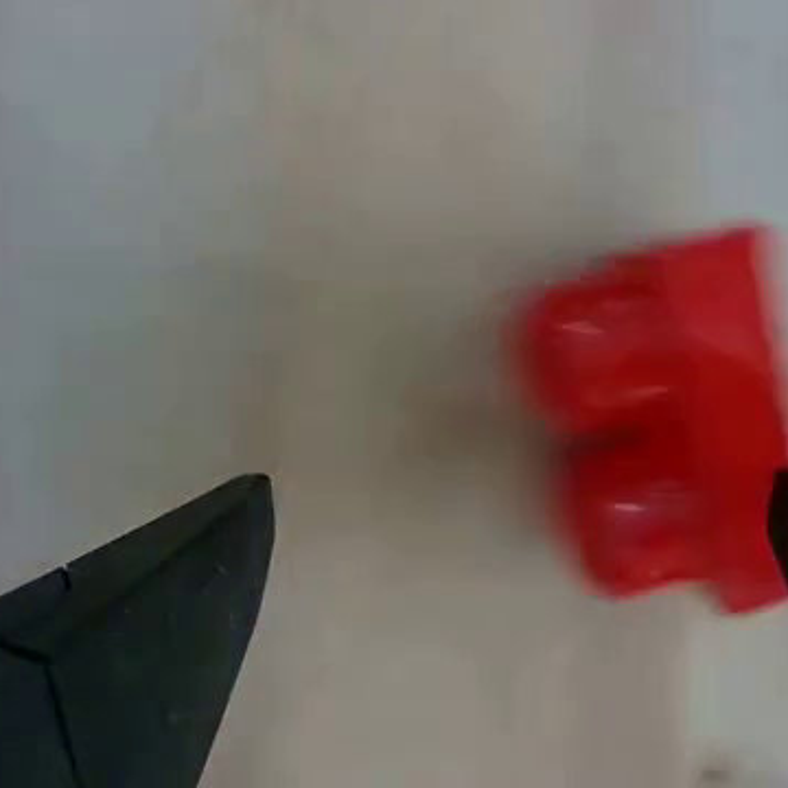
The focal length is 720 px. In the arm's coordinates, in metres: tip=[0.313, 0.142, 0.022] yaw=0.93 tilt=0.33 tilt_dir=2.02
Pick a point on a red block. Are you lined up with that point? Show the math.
Red block: pixel (662, 414)
Where the gripper would land: (502, 474)
Gap right in the picture ≈ 0.023 m
Gap up in the picture ≈ 0.013 m
Picture right, in the arm's axes = (cos(yaw), sin(yaw)) = (cos(0.93), sin(0.93)) = (0.598, 0.802)
Picture up, in the arm's axes = (-sin(yaw), cos(yaw)) = (-0.802, 0.598)
Move = gap right × picture right + gap up × picture up = 0.023 × (0.598, 0.802) + 0.013 × (-0.802, 0.598) = (0.003, 0.026) m
Target = tip + move = (0.313, 0.142) + (0.003, 0.026) = (0.316, 0.168) m
Length of the move = √(0.003² + 0.026²) = 0.026 m
Lined up (within 0.02 m)? 0.026 ≥ 0.02, so no
